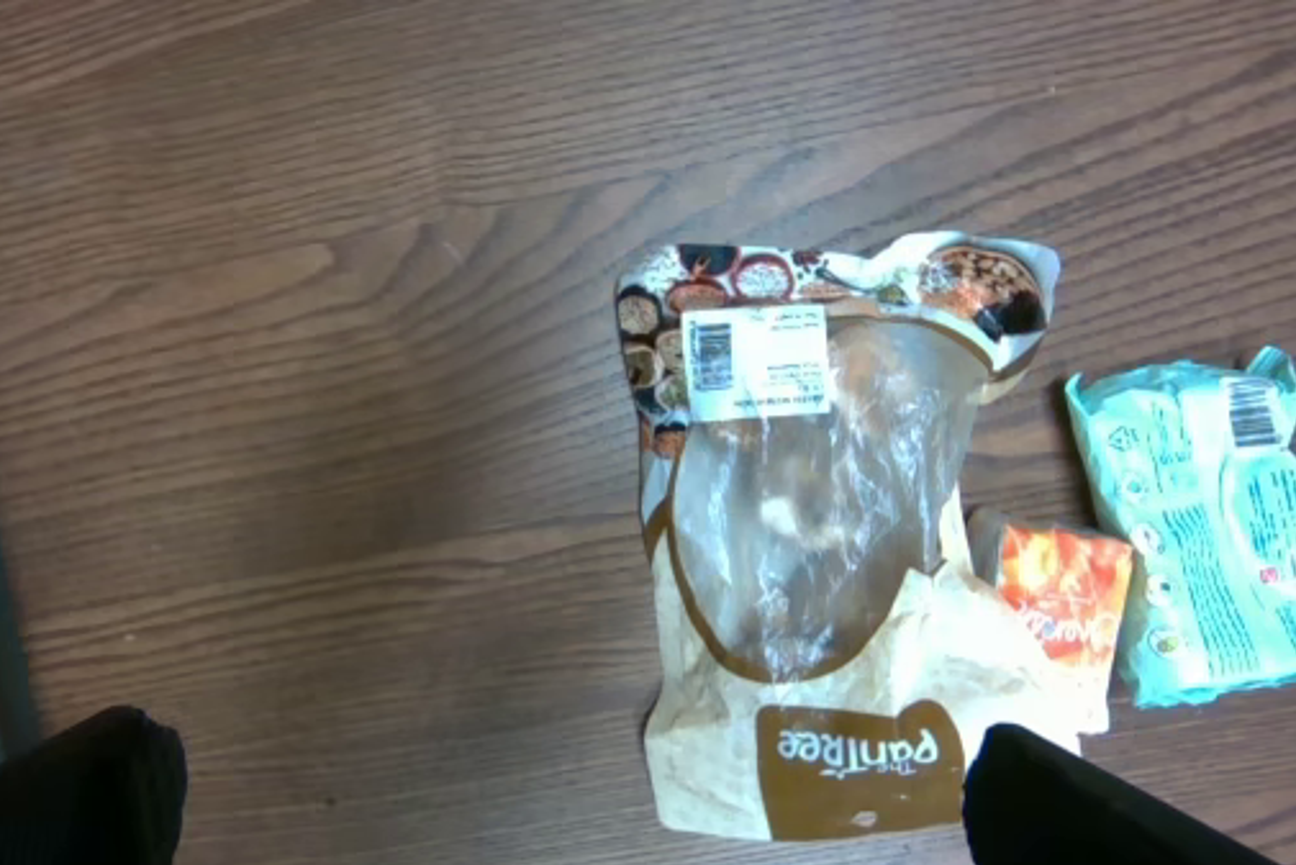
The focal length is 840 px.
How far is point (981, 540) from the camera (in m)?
0.306
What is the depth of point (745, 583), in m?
0.302
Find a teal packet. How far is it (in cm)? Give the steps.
Location: (1233, 627)
Opposite edges: (1177, 362), (1239, 690)
Apparent size = √((1239 − 1177)² + (690 − 362)²) = 334 px
True size ≈ 11.8 cm
Distance from the camera = focal length × true size ÷ apparent size = 840 × 11.8 ÷ 334 = 29.7 cm
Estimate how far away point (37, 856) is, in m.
0.074
